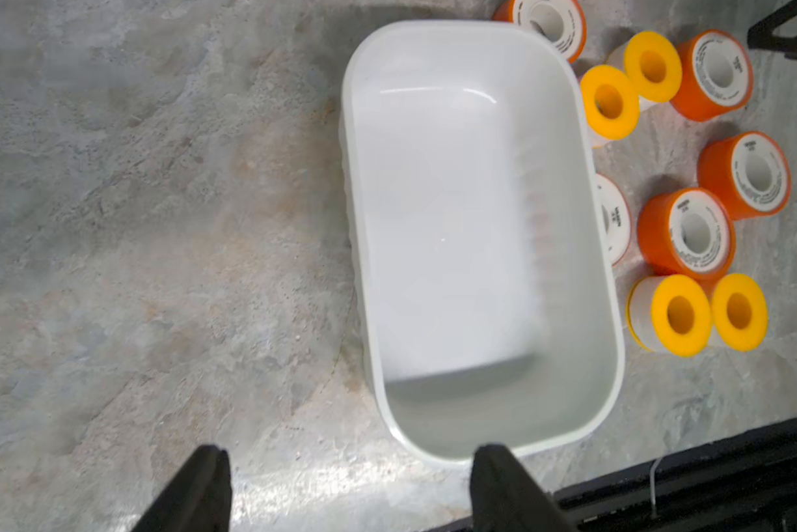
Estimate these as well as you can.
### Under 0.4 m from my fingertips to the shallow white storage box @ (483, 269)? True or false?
true

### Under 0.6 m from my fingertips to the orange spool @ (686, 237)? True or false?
true

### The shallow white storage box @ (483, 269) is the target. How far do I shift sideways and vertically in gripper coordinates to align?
0.096 m right; 0.093 m down

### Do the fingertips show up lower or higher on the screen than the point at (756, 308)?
lower

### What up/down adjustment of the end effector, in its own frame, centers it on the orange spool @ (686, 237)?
0.096 m down

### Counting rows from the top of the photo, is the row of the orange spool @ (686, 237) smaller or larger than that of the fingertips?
smaller

